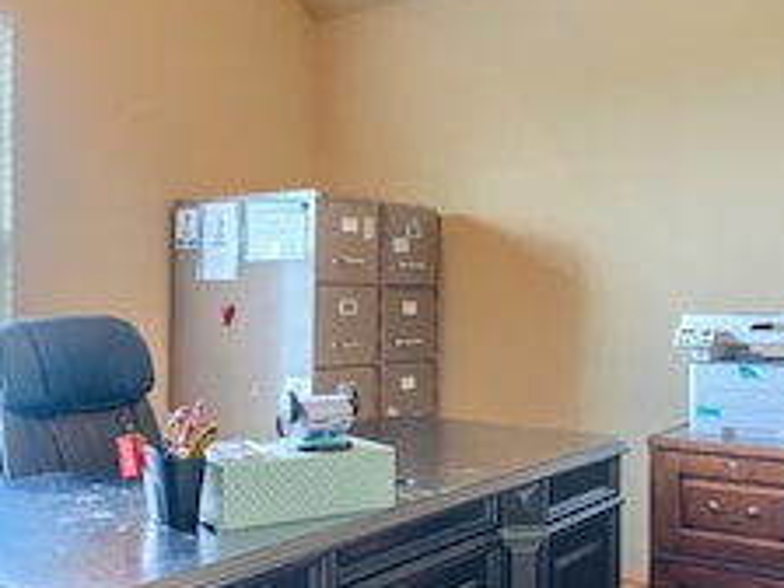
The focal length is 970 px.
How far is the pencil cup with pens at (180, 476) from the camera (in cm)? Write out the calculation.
Edge pixels: (189, 403), (165, 528)
Actual size ≈ 22.4 cm
Size in pixels = √((189 - 165)² + (528 - 403)²) = 127 px
Distance from the camera = focal length × actual size / size in pixels = 970 × 22.4 / 127 = 171.1 cm
